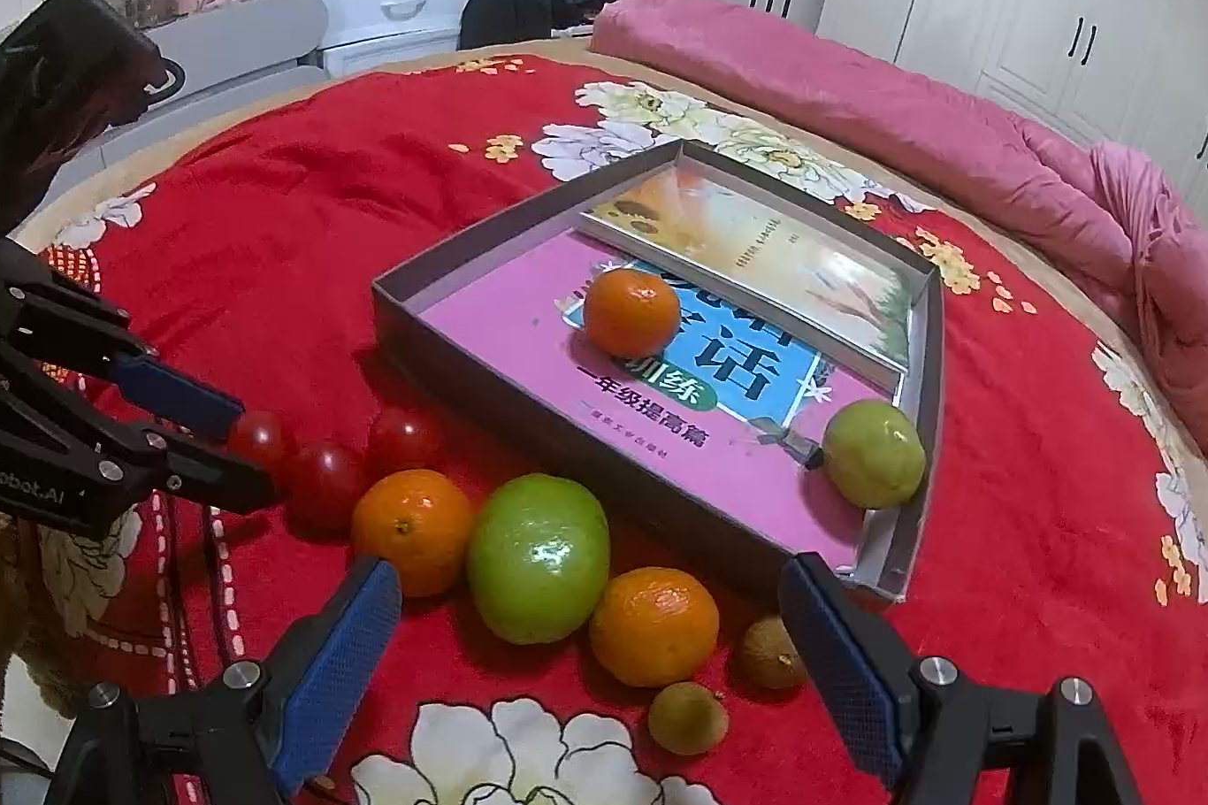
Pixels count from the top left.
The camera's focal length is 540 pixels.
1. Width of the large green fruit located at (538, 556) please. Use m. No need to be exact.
0.04 metres
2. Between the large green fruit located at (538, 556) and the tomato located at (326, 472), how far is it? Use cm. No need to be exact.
8 centimetres
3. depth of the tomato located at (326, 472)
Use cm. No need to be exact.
16 centimetres
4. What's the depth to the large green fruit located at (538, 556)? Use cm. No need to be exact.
15 centimetres
